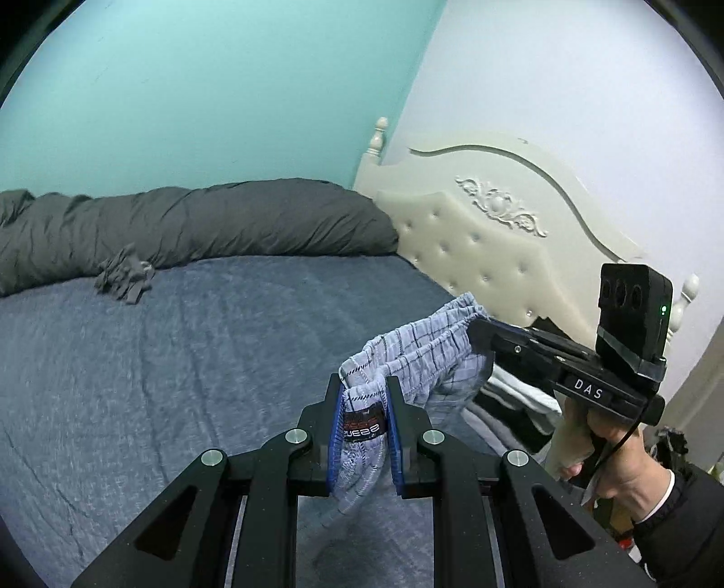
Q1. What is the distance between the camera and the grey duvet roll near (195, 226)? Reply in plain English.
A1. The grey duvet roll near (195, 226) sits about 668 millimeters away.

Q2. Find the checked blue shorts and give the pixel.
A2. (426, 358)

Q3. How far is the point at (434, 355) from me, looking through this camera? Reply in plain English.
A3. It's 164 millimeters away.

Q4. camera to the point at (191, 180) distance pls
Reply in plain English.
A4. It's 837 millimeters away.

